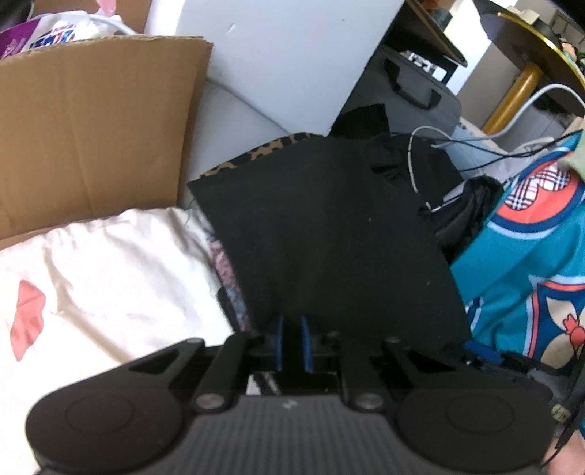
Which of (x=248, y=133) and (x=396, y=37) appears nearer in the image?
(x=248, y=133)

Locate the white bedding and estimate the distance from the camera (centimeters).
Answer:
(109, 277), 20.6 centimeters

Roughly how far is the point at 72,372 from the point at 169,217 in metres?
0.178

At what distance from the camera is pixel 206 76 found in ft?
0.674

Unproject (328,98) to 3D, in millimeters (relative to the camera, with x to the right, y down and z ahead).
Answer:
(47, -197, 287)

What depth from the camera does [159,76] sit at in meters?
0.163

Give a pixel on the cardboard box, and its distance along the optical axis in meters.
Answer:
(91, 121), 0.164 meters

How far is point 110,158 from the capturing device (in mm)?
203

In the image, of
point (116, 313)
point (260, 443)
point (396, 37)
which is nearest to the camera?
point (260, 443)

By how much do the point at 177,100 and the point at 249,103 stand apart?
0.088m

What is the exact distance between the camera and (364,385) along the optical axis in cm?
6.5

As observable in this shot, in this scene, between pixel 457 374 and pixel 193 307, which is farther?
pixel 193 307

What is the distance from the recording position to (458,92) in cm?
122.2

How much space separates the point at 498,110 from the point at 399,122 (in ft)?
2.021

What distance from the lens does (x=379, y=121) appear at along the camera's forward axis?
18.65 inches

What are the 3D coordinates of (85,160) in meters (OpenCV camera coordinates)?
(-0.192, -0.093, 0.189)

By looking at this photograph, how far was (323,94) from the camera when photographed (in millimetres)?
279

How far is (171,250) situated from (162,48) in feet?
0.594

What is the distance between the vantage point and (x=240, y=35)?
0.183 m

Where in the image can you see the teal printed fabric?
(529, 255)
